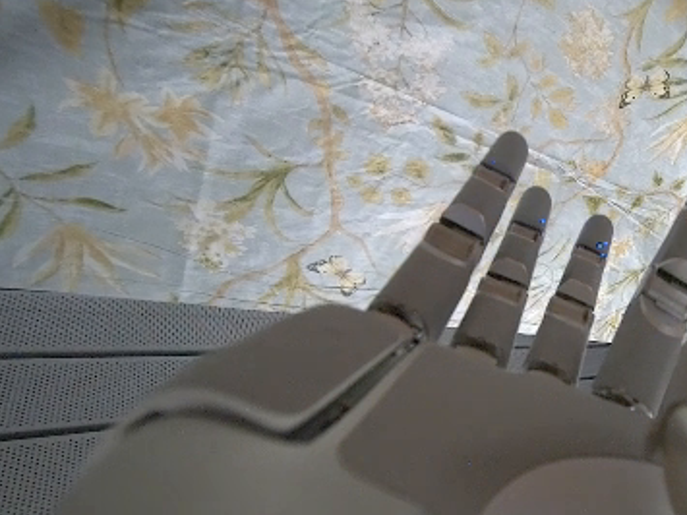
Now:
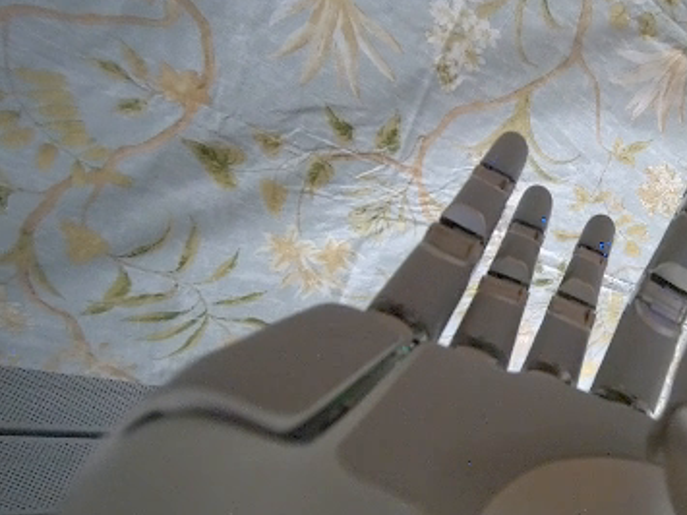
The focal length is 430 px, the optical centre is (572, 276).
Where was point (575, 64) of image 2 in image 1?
out of view
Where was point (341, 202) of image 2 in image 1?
[169, 39]
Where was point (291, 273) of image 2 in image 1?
[124, 140]
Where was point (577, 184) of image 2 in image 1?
[487, 31]
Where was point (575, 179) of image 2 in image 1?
[483, 23]
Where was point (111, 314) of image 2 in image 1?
out of view
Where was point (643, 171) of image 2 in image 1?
[565, 17]
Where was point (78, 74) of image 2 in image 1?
out of view
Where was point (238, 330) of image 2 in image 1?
[72, 215]
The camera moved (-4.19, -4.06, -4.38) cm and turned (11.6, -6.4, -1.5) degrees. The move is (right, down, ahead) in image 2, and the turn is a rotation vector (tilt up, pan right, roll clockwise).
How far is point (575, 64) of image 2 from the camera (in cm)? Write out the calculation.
In image 1: out of view, so can't triangulate
Depth ~ 51.1 cm
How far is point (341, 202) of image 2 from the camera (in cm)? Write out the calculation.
In image 1: (169, 39)
Lens distortion: small, but non-square pixels can throw off triangulation
Depth ~ 50.7 cm
